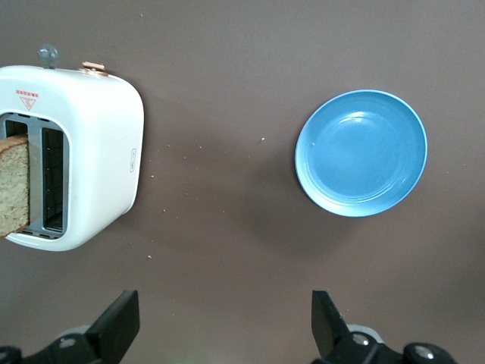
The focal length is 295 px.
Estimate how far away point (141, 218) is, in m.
0.530
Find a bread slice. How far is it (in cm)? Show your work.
Location: (14, 184)
Opposite edges: (14, 137), (14, 231)
Apparent span = 231 - 137 = 94 px
Real span ≈ 11.2 cm
Depth = focal length · real span / apparent span = 295 · 11.2 / 94 = 35.1 cm
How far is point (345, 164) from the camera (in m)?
0.473
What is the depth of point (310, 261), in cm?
53.4
